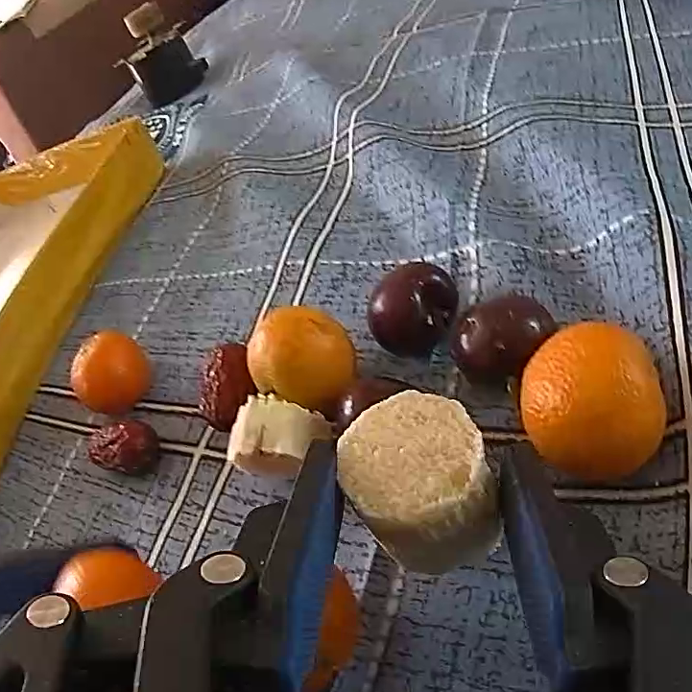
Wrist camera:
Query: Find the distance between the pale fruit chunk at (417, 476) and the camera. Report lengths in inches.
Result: I'd estimate 4.2 in.
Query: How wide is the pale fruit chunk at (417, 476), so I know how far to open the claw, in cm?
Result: My estimate is 2.6 cm.
